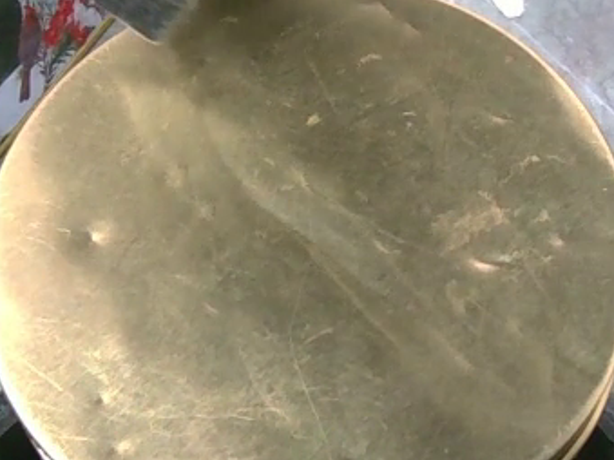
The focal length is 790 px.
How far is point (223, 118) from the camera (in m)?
0.10
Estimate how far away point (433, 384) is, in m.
0.09
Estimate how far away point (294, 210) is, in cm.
9.8
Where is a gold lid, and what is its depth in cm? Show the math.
Position in the image: (305, 272)
Edges: (18, 414), (606, 147)
Span in the image = sqrt((606 - 18)**2 + (414 - 147)**2) = 646 px
Physical span ~ 7.9 cm
Depth = focal length * physical span / span in the image = 790 * 7.9 / 646 = 9.7 cm
